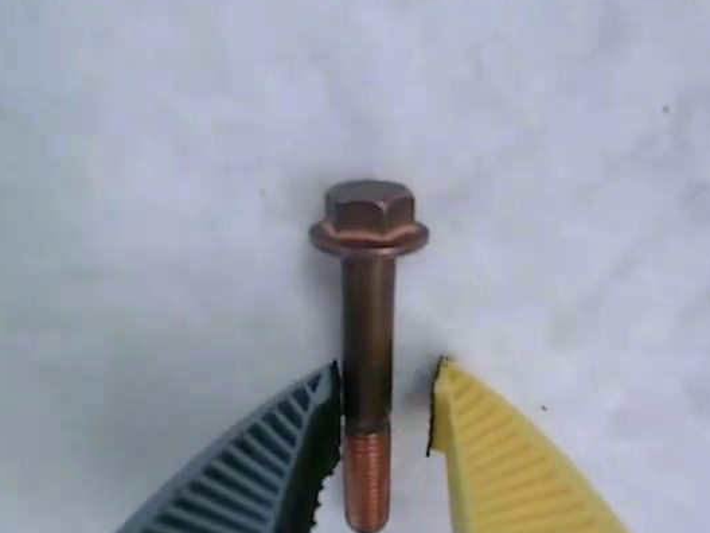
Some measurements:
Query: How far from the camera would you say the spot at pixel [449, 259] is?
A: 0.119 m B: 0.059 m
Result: A
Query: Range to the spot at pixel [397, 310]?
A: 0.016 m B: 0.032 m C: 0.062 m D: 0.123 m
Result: D
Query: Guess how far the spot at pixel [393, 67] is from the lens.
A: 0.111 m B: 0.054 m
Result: A
